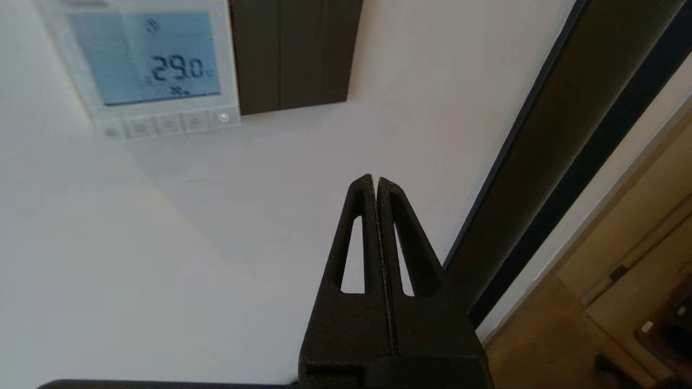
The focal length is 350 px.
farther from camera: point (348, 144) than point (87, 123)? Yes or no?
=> Yes.
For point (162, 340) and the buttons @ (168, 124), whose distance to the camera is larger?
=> Point (162, 340).
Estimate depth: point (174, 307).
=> 36.9 centimetres.
